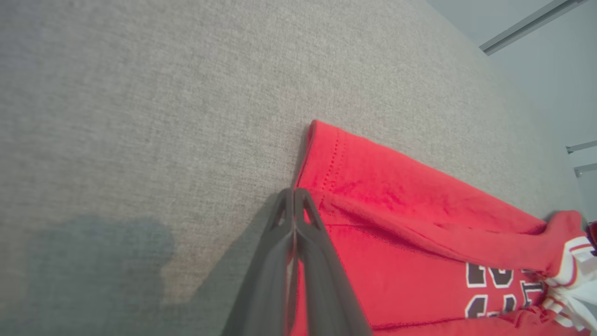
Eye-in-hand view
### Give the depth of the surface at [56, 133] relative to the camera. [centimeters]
about 7.4 centimeters

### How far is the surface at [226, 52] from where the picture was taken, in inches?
about 4.4 inches

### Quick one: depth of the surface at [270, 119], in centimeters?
about 11.6 centimeters

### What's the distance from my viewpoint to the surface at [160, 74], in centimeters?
about 9.5 centimeters

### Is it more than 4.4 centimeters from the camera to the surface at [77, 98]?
yes

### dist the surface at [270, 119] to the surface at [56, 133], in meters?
about 0.082 meters

